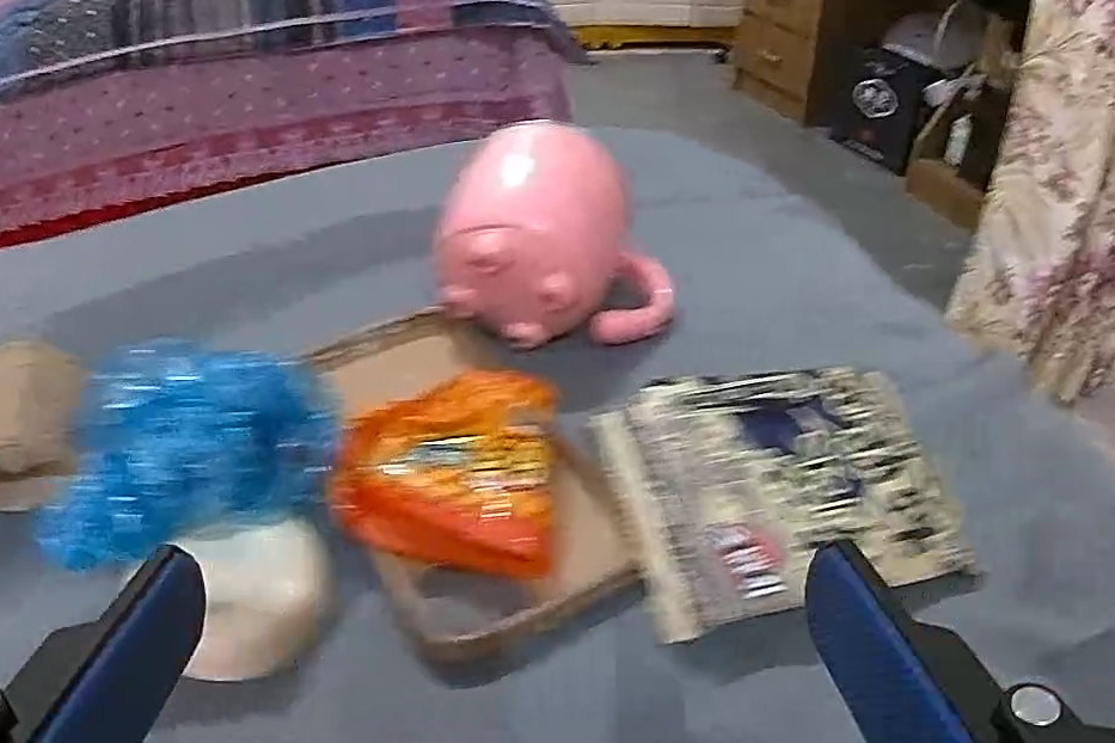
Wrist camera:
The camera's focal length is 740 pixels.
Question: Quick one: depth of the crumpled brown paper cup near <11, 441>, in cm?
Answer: 20.4 centimetres

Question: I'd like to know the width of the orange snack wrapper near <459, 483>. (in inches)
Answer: 2.6 inches

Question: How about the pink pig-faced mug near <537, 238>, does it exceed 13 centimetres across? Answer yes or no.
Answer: no

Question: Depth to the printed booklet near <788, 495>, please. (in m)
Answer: 0.209 metres

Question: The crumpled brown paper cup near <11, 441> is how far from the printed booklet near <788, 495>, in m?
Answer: 0.249 metres

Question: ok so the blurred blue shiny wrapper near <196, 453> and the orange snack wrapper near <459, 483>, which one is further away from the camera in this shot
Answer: the orange snack wrapper

